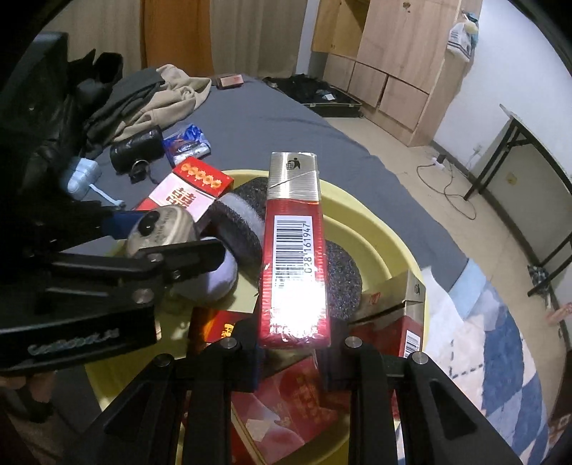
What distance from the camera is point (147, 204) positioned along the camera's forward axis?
0.15 m

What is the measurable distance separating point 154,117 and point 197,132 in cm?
10.4

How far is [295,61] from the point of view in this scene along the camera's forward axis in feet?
4.88

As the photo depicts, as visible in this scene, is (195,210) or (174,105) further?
(174,105)

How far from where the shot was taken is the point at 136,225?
0.344 ft

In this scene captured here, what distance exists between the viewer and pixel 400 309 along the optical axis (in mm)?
106

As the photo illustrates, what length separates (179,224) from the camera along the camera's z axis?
4.06 inches

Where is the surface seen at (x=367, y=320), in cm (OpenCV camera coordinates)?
(4.9, 4.8, 12.5)

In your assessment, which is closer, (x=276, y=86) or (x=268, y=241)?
(x=268, y=241)

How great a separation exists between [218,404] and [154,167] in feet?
0.99

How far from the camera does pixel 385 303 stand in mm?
120

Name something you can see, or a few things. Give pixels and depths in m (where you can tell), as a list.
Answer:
- red cigarette pack (293,250): 0.085 m
- dark sock (343,275): 0.140 m
- blue checked blanket (501,339)
- basin (393,243): 0.165 m

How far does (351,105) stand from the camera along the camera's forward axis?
136.4cm

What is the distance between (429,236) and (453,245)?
0.04m

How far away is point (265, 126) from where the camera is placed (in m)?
0.31

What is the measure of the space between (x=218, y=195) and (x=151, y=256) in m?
0.10

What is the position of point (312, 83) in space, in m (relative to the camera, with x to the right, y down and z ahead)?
(0.200, -1.326, 1.469)

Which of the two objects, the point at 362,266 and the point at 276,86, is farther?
the point at 276,86
